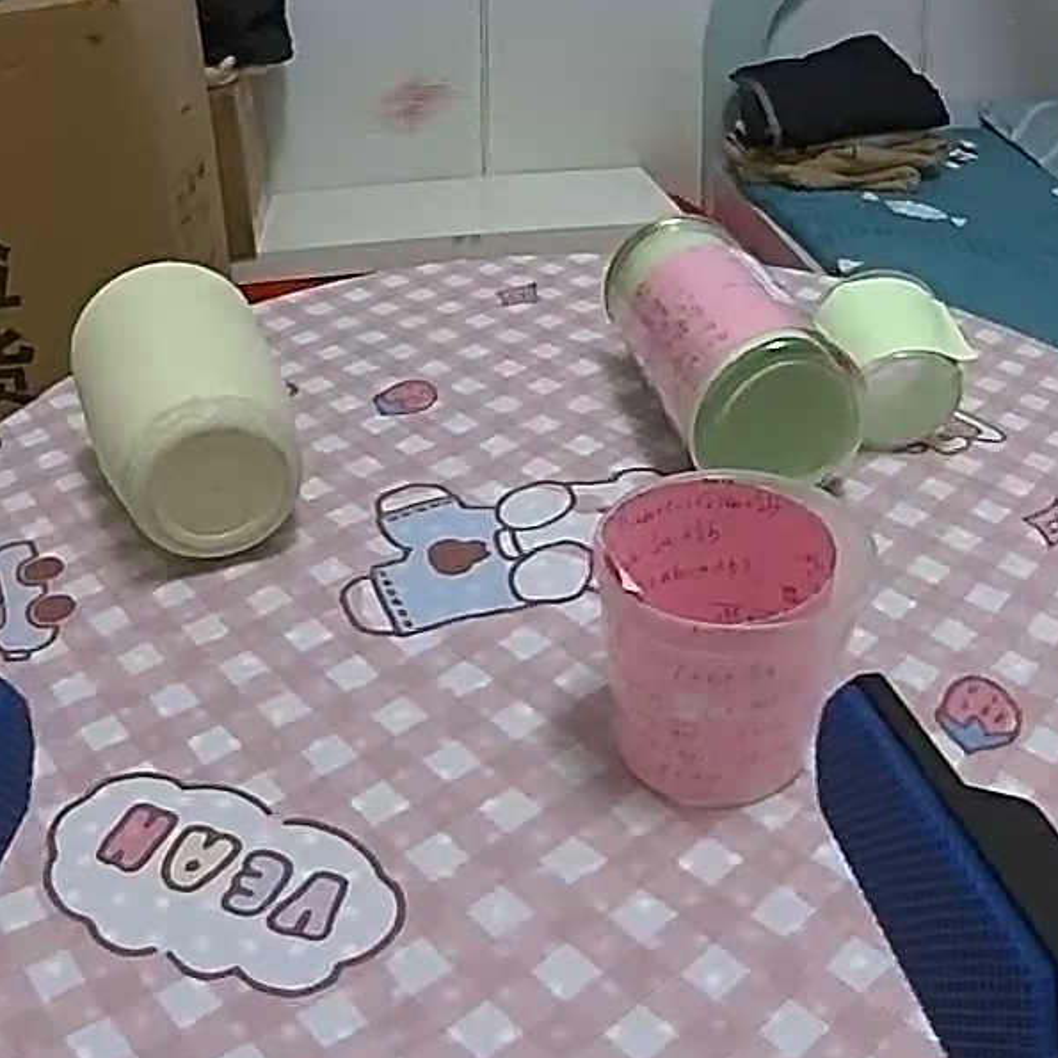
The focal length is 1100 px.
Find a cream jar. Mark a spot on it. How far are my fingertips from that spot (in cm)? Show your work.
Where the fingertips would meet: pixel (422, 673), depth ≈ 13.1 cm
Cream jar: pixel (189, 432), depth ≈ 34.5 cm
Forward = object depth - fingertip depth = 34.5 - 13.1 = 21.4 cm
Right of the fingertips ≈ -7.5 cm
Down from the fingertips ≈ -2.0 cm
Total distance = √(forward² + right² + down²) = √(21.4² + (-7.5)² + (-2.0)²) = 22.8 cm
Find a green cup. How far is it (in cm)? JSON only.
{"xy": [895, 358], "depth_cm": 38.7}
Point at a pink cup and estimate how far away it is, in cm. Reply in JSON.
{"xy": [724, 639], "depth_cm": 23.2}
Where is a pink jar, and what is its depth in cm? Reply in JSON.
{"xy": [735, 347], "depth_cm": 36.1}
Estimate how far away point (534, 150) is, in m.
1.81
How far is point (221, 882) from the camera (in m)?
0.25
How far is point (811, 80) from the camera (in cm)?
154.1
